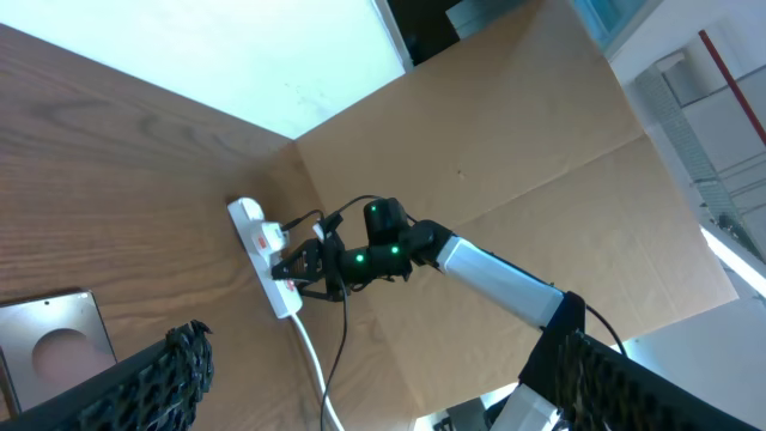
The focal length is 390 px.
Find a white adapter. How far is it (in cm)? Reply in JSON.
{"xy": [261, 235], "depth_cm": 61.2}
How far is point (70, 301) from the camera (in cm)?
33.4
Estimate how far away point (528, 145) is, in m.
0.922
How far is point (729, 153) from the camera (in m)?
2.487
